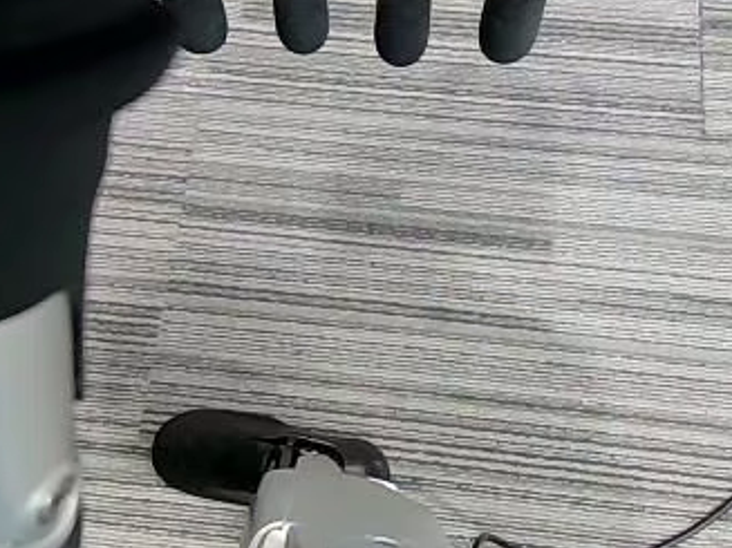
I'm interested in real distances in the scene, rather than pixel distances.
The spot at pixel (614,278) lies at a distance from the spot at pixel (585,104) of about 15.7 centimetres.
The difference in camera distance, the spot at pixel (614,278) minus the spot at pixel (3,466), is 51.3 centimetres.
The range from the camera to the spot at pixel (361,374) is 58.3 centimetres.
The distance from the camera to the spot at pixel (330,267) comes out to 59.9 centimetres.
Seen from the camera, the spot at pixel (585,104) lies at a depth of 62.0 centimetres.
